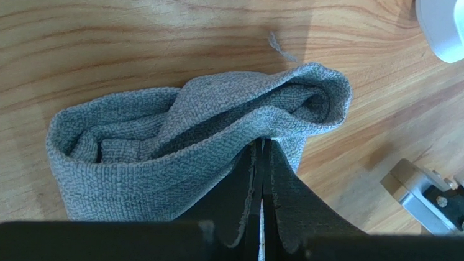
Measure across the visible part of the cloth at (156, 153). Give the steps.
Actual span ~ 9.0 cm
Endpoints: (53, 174), (345, 117)
Span in the image = sqrt((345 - 53)**2 + (174 - 117)**2) = 298 px
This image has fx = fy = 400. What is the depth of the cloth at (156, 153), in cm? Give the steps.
Depth = focal length * actual span / span in the image = 400 * 9.0 / 298 = 12.1 cm
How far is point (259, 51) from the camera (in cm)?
13.6
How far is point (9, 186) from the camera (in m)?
0.109
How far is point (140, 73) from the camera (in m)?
0.113
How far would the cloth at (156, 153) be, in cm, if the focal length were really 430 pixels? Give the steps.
Depth = focal length * actual span / span in the image = 430 * 9.0 / 298 = 13.0 cm
